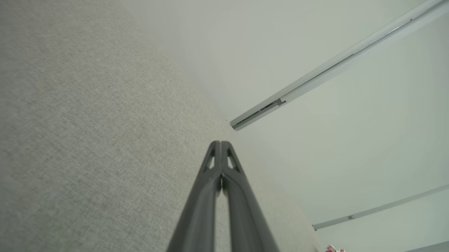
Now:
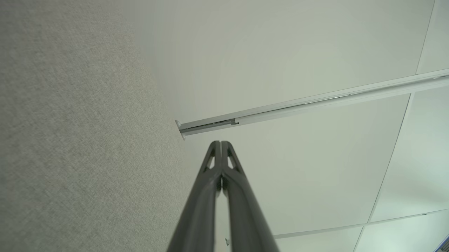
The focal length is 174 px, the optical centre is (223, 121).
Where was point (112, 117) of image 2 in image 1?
[172, 121]
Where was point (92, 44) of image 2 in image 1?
[141, 70]
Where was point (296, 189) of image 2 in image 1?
[376, 154]
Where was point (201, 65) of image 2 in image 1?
[231, 61]
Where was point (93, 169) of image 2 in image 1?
[172, 161]
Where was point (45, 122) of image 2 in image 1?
[130, 131]
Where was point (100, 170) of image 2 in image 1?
[177, 161]
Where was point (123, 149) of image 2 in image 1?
[189, 143]
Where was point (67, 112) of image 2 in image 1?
[141, 122]
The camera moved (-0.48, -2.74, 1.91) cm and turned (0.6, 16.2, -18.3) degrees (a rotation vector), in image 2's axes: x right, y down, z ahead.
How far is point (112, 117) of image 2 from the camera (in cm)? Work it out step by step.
Match in image 1: (172, 121)
Lens distortion: small
With the camera's turn undone = (172, 121) rotated by (-0.6, -16.2, 18.3) degrees = (116, 96)
Shift in y = 96 - 117 = -21 px
Pixels from centre = 96 - 121 = -25 px
Depth = (focal length × move down - pixels from centre × move ahead) / shift = (174 × (-2.74) - (-25) × 1.91) / (-21) = (-476.76 - (-47.75)) / (-21) = -429.01 / (-21) = 20.4 cm
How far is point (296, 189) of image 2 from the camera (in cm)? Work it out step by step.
Match in image 1: (376, 154)
Lens distortion: too large to triangulate
Estimated depth ≈ 97.8 cm
